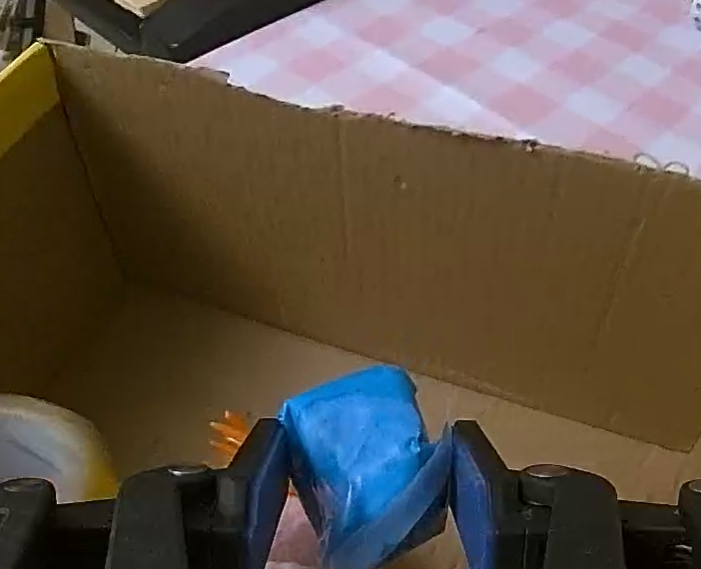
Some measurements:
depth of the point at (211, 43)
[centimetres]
42.7
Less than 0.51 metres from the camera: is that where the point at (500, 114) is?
yes
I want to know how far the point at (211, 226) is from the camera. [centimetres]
24.7
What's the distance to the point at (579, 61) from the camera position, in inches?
15.5
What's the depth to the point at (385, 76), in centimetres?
39.2
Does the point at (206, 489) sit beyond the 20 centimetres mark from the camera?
no
